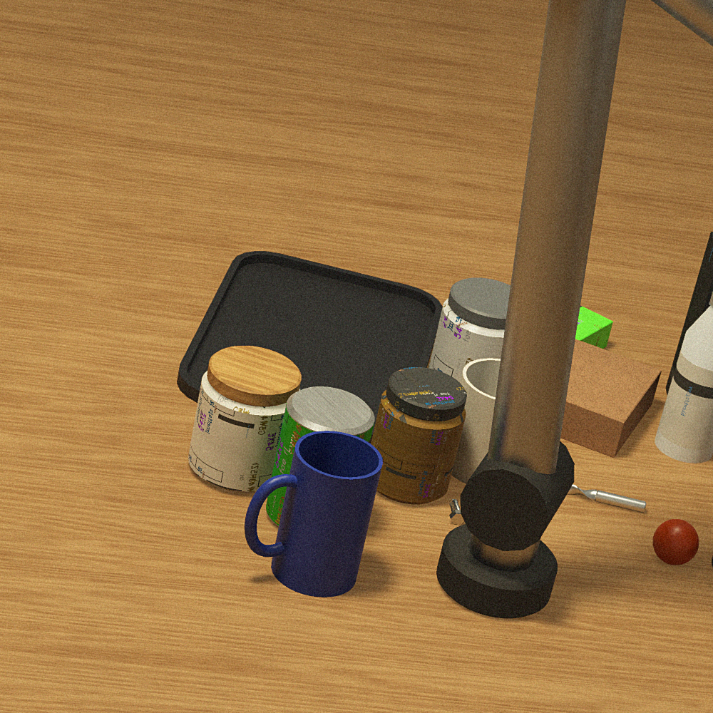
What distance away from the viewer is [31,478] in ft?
6.408

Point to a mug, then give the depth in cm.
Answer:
[320, 513], 184.3 cm

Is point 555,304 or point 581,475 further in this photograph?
point 581,475

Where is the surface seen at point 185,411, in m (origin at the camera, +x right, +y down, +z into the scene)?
(-0.153, 0.049, 2.093)

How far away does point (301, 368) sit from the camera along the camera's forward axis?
2.193m

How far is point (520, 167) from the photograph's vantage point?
106.56 inches

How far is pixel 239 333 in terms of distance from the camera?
2.231 meters

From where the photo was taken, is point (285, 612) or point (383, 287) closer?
point (285, 612)

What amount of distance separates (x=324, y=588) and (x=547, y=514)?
18.9cm

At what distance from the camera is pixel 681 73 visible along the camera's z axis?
307.7cm

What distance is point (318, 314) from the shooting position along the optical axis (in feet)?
7.528

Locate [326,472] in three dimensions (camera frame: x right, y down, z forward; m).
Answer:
(-0.025, 0.094, 1.902)

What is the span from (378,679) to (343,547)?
11.8 centimetres

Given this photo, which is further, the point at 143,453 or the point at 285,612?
the point at 143,453

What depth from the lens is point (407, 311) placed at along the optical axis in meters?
2.335

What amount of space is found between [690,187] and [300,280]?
2.011 feet

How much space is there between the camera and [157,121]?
103.51 inches

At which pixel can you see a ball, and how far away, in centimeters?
[675,542], 199.8 centimeters

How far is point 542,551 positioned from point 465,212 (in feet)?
2.334
